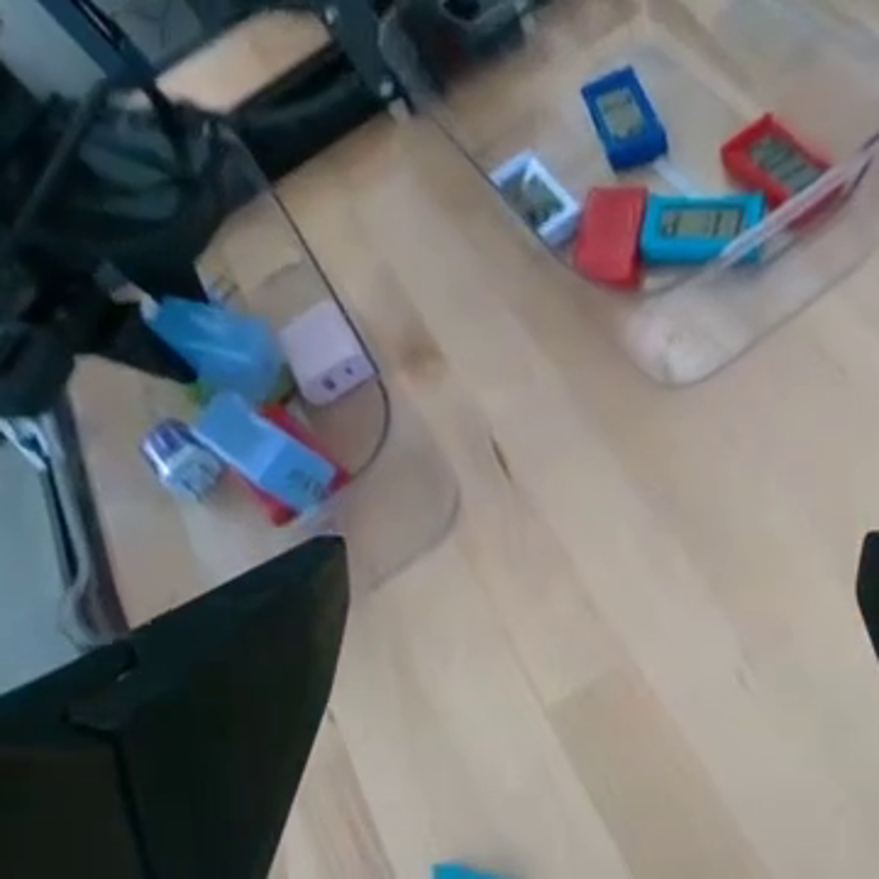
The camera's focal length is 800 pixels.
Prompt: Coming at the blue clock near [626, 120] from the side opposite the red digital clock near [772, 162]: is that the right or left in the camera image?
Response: left

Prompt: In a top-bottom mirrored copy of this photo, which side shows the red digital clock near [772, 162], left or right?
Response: right

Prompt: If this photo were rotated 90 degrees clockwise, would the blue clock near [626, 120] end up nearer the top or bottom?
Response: bottom

